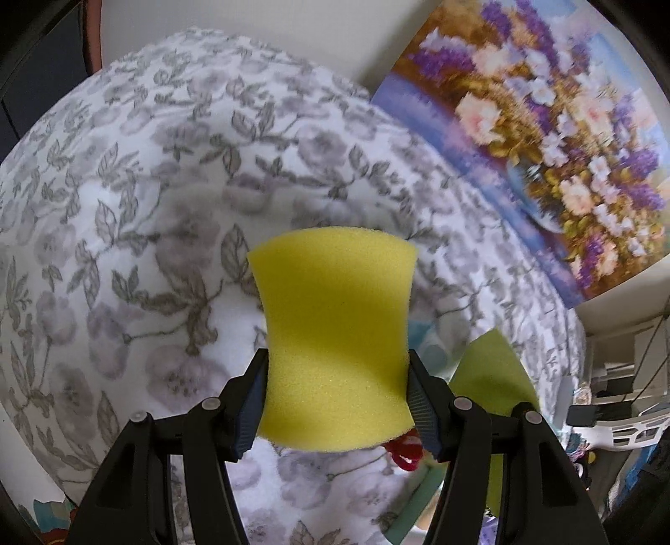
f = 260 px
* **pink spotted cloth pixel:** Pink spotted cloth not found.
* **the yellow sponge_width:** 60 mm.
